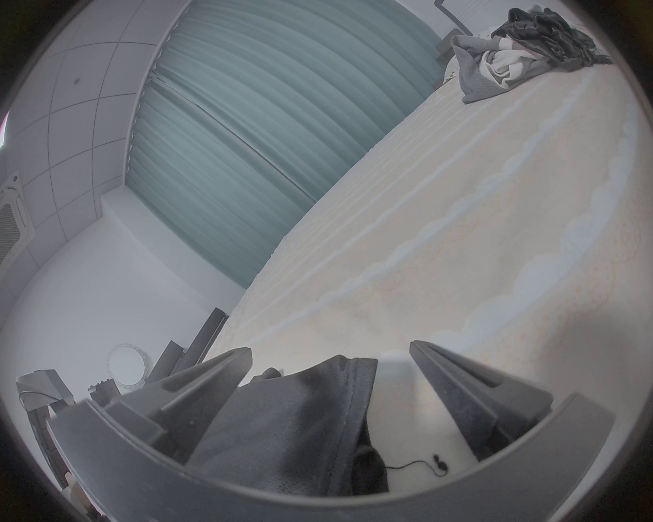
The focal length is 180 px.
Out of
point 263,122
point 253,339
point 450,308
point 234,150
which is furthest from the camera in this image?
point 234,150

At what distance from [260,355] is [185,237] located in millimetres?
2512

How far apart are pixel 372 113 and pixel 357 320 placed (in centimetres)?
142.1

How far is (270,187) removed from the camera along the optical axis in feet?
4.709

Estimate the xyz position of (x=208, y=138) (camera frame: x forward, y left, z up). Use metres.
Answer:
(1.197, 1.047, 1.102)

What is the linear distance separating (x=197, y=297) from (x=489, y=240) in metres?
2.512

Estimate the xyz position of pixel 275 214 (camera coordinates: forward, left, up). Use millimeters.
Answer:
(1588, 473, 436)

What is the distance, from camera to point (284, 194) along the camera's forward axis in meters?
1.463

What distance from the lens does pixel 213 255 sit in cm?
203.5

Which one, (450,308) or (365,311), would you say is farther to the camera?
(365,311)

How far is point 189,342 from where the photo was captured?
1.715 meters

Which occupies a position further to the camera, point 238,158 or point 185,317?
point 185,317

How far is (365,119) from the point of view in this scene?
3.360 feet

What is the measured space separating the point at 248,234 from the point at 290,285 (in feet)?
5.503

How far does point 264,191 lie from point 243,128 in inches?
22.49

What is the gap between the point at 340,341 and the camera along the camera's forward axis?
0.375 ft

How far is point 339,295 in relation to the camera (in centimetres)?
15.6

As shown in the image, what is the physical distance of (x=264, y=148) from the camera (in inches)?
48.65

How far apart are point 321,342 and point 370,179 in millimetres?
349

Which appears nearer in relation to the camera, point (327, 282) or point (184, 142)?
point (327, 282)

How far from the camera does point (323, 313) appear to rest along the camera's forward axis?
15.6cm

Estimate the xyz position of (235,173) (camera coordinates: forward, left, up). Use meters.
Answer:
(1.389, 0.820, 0.789)

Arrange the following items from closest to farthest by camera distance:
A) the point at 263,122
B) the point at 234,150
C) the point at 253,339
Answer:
the point at 253,339 < the point at 263,122 < the point at 234,150
